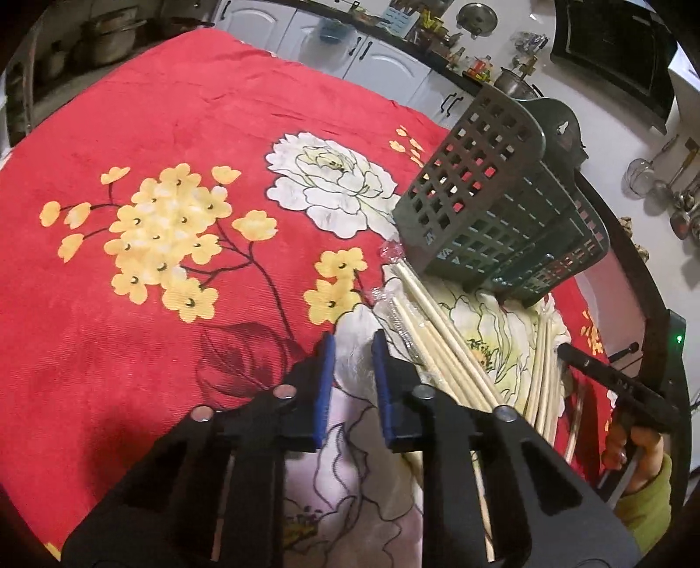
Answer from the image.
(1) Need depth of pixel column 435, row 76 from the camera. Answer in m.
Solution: about 1.10 metres
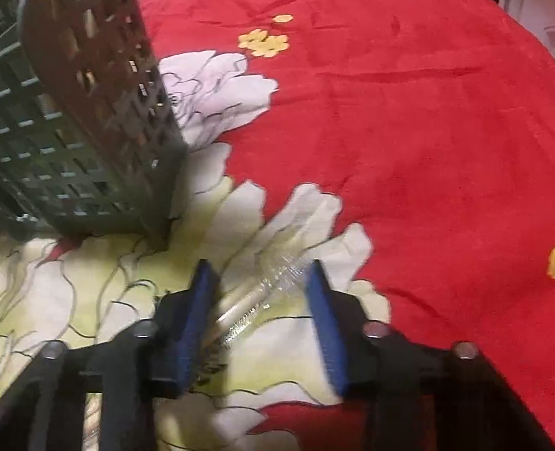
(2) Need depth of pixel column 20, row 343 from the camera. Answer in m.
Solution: about 0.11 metres
